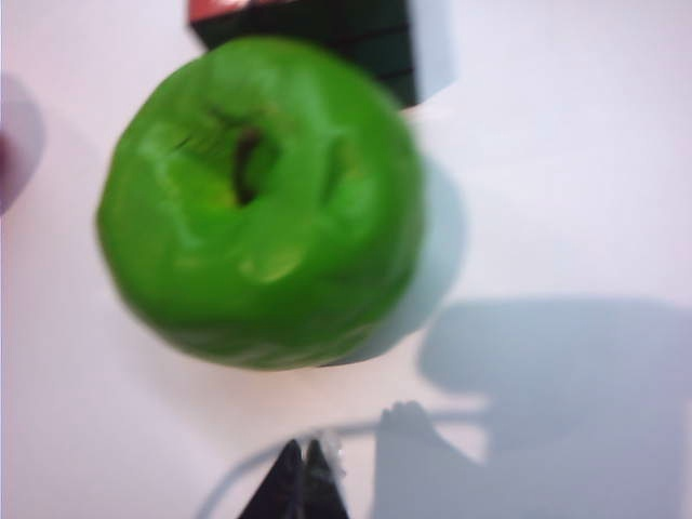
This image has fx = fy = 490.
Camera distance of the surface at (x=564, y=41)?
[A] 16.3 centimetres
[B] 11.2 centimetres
[A]
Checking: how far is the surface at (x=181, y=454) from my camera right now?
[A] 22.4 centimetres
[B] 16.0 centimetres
[B]
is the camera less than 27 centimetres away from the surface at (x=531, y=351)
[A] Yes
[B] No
[A]
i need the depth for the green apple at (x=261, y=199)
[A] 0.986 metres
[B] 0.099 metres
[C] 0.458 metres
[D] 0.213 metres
[B]
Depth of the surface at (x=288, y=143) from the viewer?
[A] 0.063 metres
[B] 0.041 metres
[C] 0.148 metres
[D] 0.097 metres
[D]
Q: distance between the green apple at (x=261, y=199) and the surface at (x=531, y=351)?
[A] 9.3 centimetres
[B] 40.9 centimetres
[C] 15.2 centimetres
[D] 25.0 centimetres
[A]
